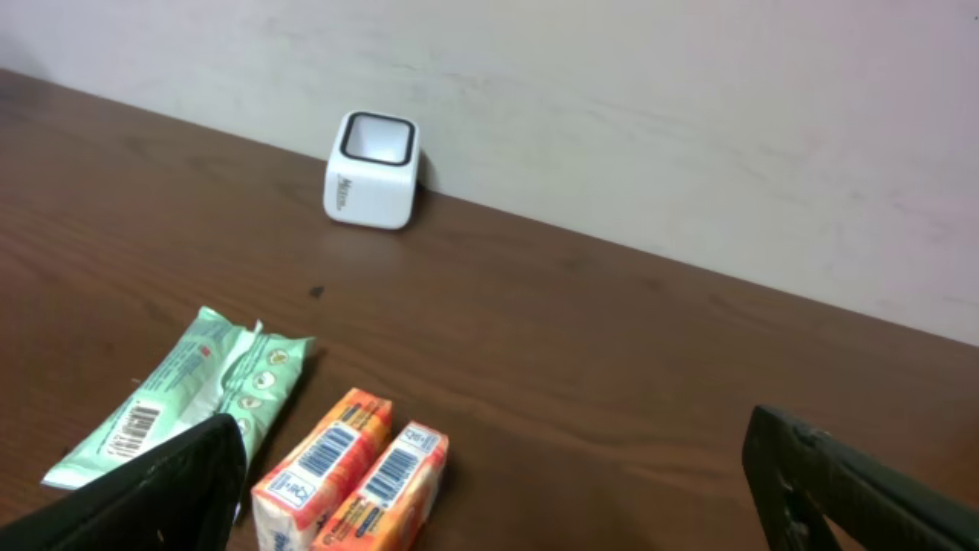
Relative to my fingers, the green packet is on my left.
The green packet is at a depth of 28.5 cm.
